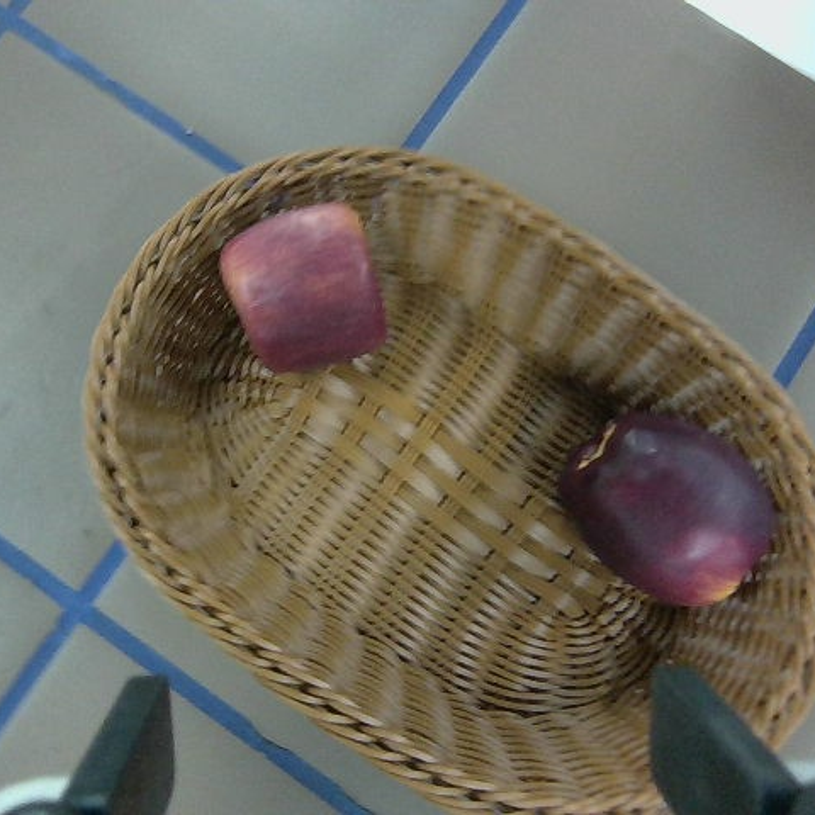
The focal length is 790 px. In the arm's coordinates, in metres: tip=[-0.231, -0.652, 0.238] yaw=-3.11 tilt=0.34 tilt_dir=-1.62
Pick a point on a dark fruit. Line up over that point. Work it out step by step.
Dark fruit: pixel (668, 501)
Where the gripper would land: (364, 635)
Gap right in the picture ≈ 0.127 m
Gap up in the picture ≈ 0.055 m
Picture right, in the arm's axes = (cos(yaw), sin(yaw)) = (cos(-3.11), sin(-3.11)) = (-1.000, -0.032)
Picture up, in the arm's axes = (-sin(yaw), cos(yaw)) = (0.032, -1.000)
Move = gap right · picture right + gap up · picture up = 0.127 · (-1.000, -0.032) + 0.055 · (0.032, -1.000) = (-0.125, -0.059) m
New position = tip + move = (-0.231, -0.652) + (-0.125, -0.059) = (-0.356, -0.711) m
Distance to move = √((-0.125)² + (-0.059)²) = 0.138 m
Already lined up (within 0.02 m)? 0.138 ≥ 0.02, so no
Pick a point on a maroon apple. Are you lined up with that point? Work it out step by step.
Maroon apple: pixel (297, 275)
Where the gripper would land: (364, 635)
Gap right in the picture ≈ -0.028 m
Gap up in the picture ≈ 0.152 m
Picture right, in the arm's axes = (cos(yaw), sin(yaw)) = (cos(-3.11), sin(-3.11)) = (-1.000, -0.032)
Picture up, in the arm's axes = (-sin(yaw), cos(yaw)) = (0.032, -1.000)
Move = gap right · picture right + gap up · picture up = -0.028 · (-1.000, -0.032) + 0.152 · (0.032, -1.000) = (0.033, -0.151) m
New position = tip + move = (-0.231, -0.652) + (0.033, -0.151) = (-0.198, -0.803) m
Distance to move = √(0.033² + (-0.151)²) = 0.155 m
Lined up (within 0.02 m)? 0.155 ≥ 0.02, so no
